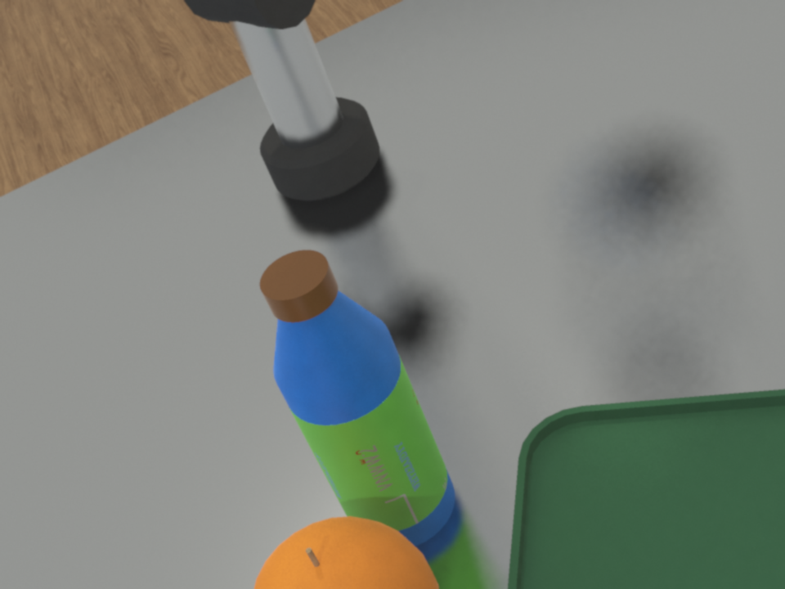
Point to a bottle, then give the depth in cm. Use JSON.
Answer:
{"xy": [355, 401], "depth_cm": 49.8}

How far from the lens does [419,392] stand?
2.095ft

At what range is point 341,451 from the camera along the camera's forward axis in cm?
51.8

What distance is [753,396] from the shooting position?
0.56 meters

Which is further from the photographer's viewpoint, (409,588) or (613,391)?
(613,391)

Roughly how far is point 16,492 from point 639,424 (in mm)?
355

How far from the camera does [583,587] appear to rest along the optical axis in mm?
519

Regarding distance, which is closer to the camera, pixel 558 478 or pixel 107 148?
pixel 558 478

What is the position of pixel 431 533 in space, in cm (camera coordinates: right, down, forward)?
(1.9, 11.5, 56.5)

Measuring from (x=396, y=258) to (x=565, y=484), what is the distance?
0.710 ft

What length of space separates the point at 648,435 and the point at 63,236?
47.9 cm

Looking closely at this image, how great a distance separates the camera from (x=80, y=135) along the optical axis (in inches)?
110.87

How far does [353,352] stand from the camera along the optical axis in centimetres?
49.2

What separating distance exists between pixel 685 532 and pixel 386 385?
151mm

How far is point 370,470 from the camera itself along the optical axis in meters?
0.53

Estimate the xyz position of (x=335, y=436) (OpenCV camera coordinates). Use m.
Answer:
(-0.025, 0.062, 0.511)

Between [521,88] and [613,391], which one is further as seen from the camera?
[521,88]

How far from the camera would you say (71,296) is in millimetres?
800
